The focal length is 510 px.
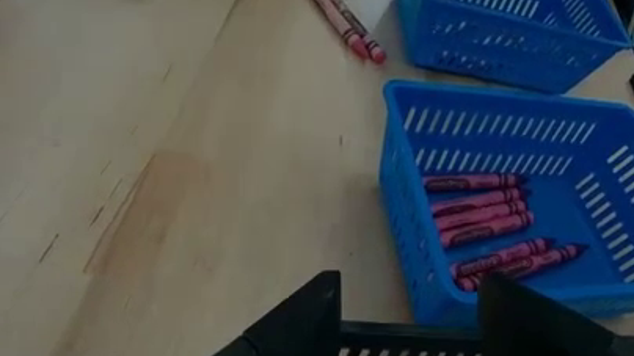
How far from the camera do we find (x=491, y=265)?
0.808 feet

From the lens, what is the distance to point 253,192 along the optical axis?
9.93 inches

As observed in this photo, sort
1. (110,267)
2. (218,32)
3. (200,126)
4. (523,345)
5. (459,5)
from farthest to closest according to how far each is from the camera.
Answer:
(218,32), (459,5), (200,126), (110,267), (523,345)

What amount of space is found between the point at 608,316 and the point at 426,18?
20.0 centimetres

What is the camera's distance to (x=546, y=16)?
15.79 inches

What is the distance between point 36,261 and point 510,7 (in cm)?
37.1

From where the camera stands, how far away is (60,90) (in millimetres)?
267

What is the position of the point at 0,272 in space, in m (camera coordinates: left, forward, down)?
(0.119, 0.203, 0.036)

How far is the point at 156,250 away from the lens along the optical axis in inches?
8.73

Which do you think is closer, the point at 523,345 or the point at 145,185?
the point at 523,345

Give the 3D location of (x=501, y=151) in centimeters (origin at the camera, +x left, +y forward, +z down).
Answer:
(-10.4, 27.7, -1.5)

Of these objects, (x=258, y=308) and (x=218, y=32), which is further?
(x=218, y=32)

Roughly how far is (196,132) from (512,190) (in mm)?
174

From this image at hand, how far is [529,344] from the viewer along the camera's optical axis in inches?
3.02

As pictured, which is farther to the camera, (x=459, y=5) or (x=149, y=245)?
(x=459, y=5)

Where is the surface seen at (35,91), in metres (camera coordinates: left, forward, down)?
(0.136, 0.263, -0.041)

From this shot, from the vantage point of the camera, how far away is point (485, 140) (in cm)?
26.8

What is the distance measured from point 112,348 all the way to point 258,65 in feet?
0.598

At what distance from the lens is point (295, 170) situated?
0.267 meters

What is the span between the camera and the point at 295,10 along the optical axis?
0.359 meters

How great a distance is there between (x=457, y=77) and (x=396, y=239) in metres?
0.159

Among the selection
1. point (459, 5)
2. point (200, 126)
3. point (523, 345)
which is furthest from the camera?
point (459, 5)

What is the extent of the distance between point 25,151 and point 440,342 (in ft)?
0.648
